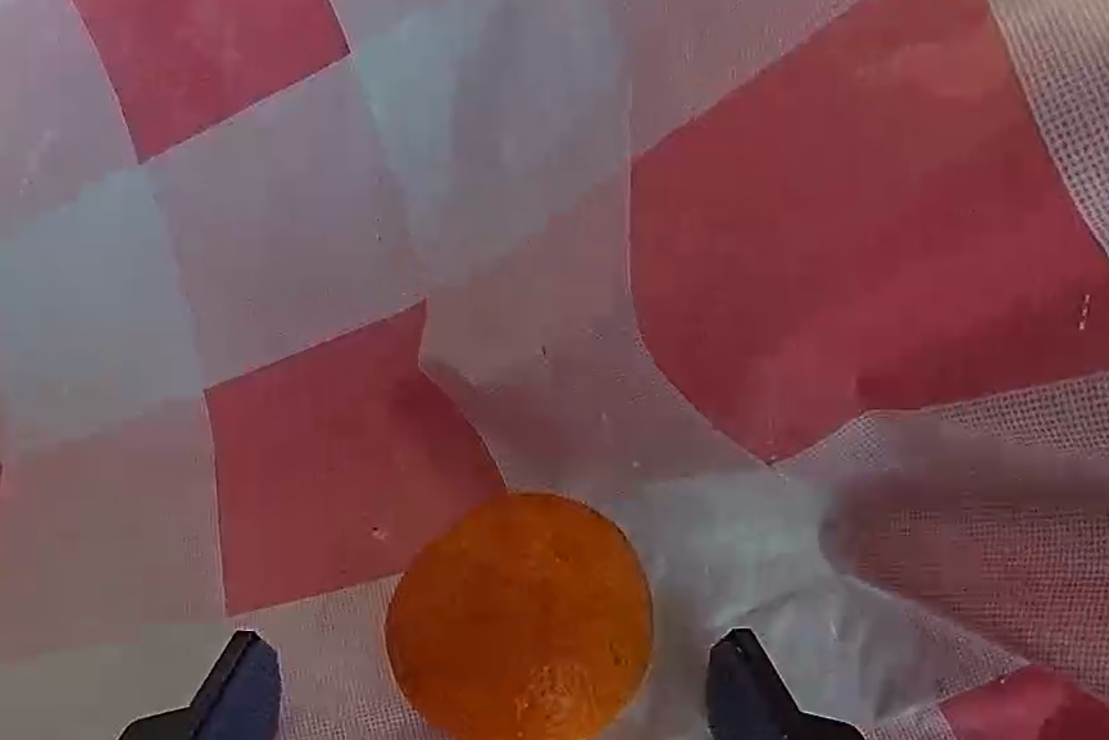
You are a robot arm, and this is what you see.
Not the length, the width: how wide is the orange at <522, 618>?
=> 3.9 cm.
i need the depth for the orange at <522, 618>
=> 10.3 cm.
